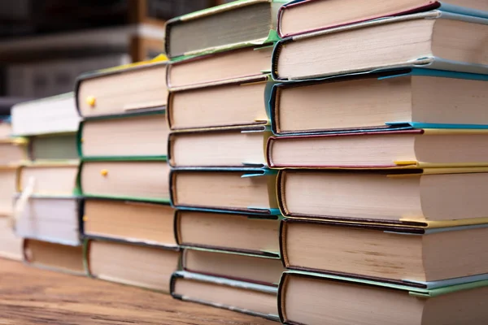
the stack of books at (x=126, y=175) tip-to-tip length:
24.3 centimetres
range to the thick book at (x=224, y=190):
102.1 centimetres
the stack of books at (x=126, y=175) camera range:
114.2 centimetres
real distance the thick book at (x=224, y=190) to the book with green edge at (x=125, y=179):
16.7 centimetres
